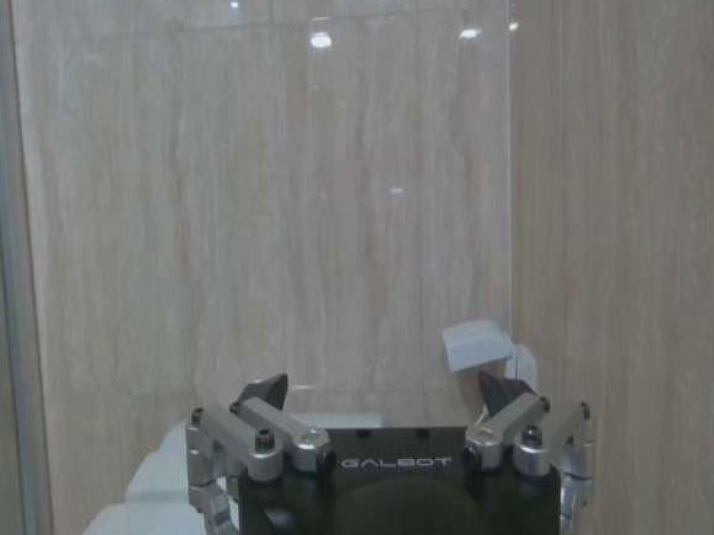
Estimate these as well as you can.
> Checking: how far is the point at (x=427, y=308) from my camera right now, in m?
Roughly 0.809 m.
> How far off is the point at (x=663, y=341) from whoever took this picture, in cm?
The camera is 34.8 cm from the point at (x=663, y=341).
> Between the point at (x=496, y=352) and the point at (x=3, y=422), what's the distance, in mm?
Somewhere around 1020 mm.
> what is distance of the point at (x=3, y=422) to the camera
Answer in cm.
I'd say 87.3 cm.
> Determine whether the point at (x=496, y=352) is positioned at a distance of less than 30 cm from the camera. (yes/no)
no
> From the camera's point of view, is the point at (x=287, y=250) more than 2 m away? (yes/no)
no
